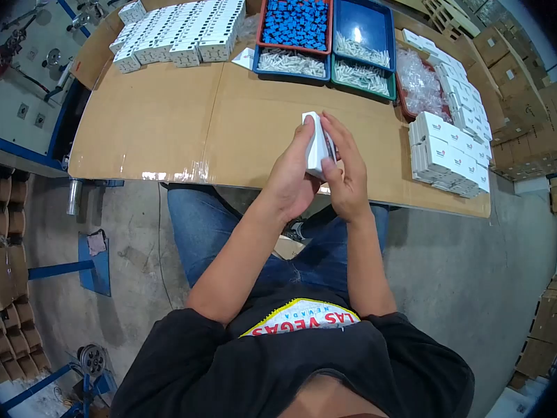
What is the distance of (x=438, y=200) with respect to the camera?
585 mm

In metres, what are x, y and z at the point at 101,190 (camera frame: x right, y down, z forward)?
(-1.239, -0.139, 1.113)

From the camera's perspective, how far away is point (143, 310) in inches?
44.69

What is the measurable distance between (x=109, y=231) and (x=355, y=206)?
1.550m

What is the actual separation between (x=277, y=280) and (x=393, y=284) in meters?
1.197

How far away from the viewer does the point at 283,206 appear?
0.278 metres

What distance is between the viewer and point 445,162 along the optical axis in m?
0.451

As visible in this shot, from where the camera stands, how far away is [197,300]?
0.314 metres

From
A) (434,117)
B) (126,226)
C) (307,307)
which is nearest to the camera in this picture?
(307,307)

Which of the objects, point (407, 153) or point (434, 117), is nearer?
point (434, 117)

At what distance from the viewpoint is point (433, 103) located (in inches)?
22.37

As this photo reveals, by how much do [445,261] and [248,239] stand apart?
5.546ft

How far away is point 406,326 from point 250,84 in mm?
701

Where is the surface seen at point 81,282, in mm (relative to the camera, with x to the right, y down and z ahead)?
(-1568, 586, 1083)

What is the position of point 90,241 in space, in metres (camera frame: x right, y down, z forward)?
(-1.387, 0.234, 1.117)

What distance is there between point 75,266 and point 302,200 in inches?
74.49

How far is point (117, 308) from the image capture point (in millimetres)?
1117

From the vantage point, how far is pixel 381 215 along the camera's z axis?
592 mm

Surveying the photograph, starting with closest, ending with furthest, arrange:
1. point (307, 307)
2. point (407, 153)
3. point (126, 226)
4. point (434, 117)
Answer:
point (307, 307) → point (434, 117) → point (407, 153) → point (126, 226)

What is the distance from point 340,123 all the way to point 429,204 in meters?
0.509

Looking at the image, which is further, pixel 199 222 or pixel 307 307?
pixel 199 222

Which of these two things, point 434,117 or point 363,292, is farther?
point 434,117

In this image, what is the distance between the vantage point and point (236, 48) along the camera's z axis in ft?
1.812
